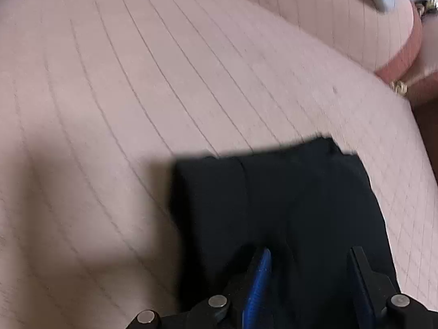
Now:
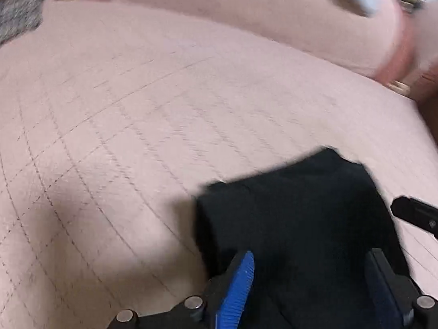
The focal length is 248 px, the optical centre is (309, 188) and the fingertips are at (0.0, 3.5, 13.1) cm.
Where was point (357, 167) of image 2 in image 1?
[353, 160]
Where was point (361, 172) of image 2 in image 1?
[356, 167]
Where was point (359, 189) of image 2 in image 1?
[352, 184]
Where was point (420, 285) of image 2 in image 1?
[400, 286]
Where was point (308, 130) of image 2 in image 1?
[308, 115]
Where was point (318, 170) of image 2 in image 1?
[313, 158]
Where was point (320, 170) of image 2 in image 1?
[315, 159]
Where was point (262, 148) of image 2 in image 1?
[259, 126]
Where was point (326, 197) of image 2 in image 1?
[320, 187]
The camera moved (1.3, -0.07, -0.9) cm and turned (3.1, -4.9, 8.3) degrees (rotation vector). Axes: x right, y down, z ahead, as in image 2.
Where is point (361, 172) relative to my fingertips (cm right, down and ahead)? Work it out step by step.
Match in image 1: (356, 167)
Lens distortion: small
Corrected for the turn = (356, 167) rotated by (-3.1, 4.9, -8.3) degrees = (375, 172)
Shift in x = 375 − 361 = 14 px
Pixels from centre = 375 − 309 = 66 px
Depth = (focal length × move right − pixels from centre × move ahead) / shift = (248 × 1.3 − 66 × (-0.9)) / 14 = (322.4 − (-59.4)) / 14 = 381.8 / 14 = 27.3 cm
Right of the camera ≈ 5.9 cm
Down from the camera ≈ -1.7 cm
From the fingertips = (right, down, depth) − fingertips = (5.9, -1.7, 27.3) − (0.0, 3.5, 13.1) = (5.9, -5.2, 14.2) cm
Between the fingers? no
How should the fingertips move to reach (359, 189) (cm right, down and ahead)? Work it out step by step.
Match in image 1: (352, 184)
Lens distortion: small
Corrected for the turn = (352, 184) rotated by (-3.1, 4.9, -8.3) degrees = (374, 190)
Shift in x = 374 − 359 = 15 px
Pixels from centre = 374 − 309 = 65 px
Depth = (focal length × move right − pixels from centre × move ahead) / shift = (248 × 1.3 − 65 × (-0.9)) / 15 = (322.4 − (-58.5)) / 15 = 380.9 / 15 = 25.4 cm
Right of the camera = (x − centre x) × depth / focal length = (359 − 309) × 25.4 / 248 = 5.1 cm
Down from the camera = (y − centre y) × depth / focal length = (189 − 188) × 25.4 / 248 = 0.1 cm
From the fingertips = (right, down, depth) − fingertips = (5.1, 0.1, 25.4) − (0.0, 3.5, 13.1) = (5.1, -3.4, 12.3) cm
Between the fingers? no
